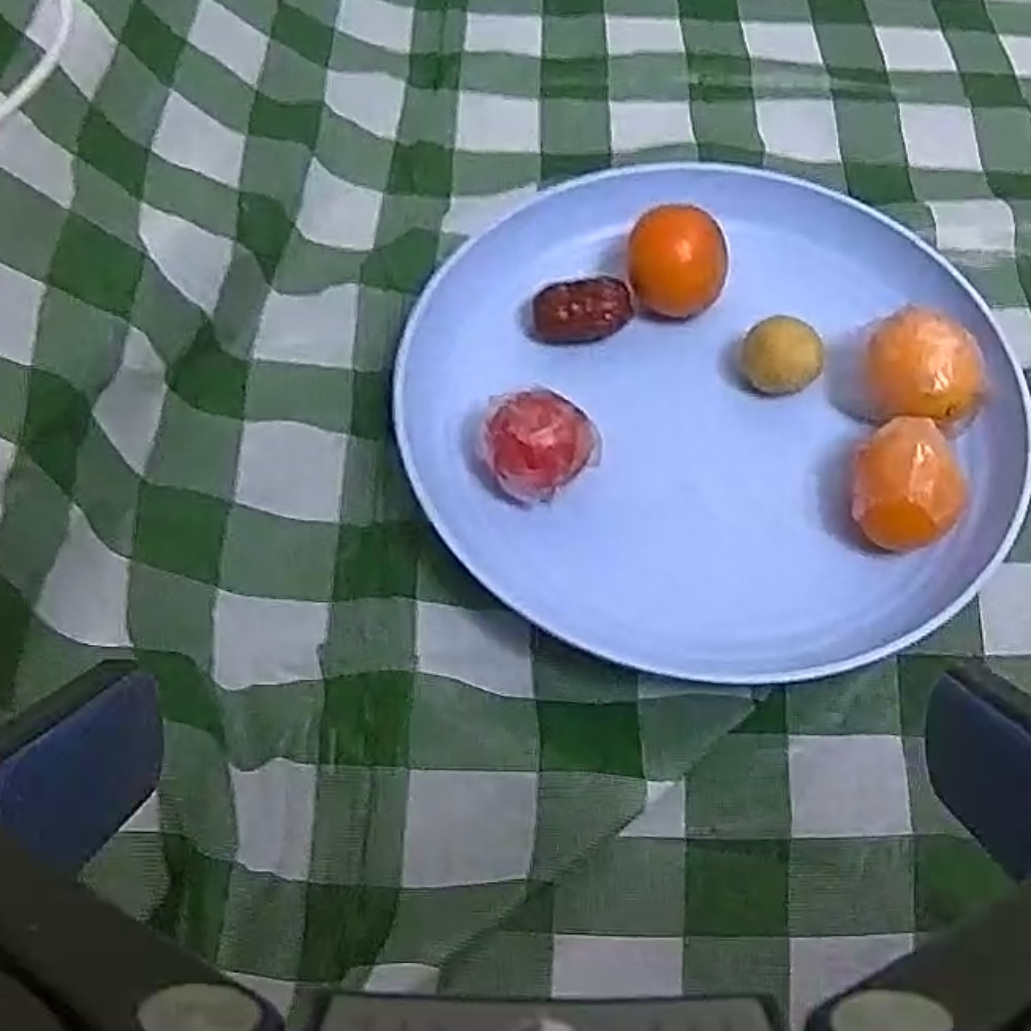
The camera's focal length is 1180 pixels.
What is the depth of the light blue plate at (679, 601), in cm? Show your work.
Actual size ≈ 19.7 cm
Edges: (407, 321), (1021, 526)
Apparent size = √((1021 − 407)² + (526 − 321)²) = 647 px
Distance = focal length × actual size ÷ apparent size = 1180 × 19.7 ÷ 647 = 35.9 cm
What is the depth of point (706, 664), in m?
0.312
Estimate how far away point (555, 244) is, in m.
0.403
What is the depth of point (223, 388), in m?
0.353
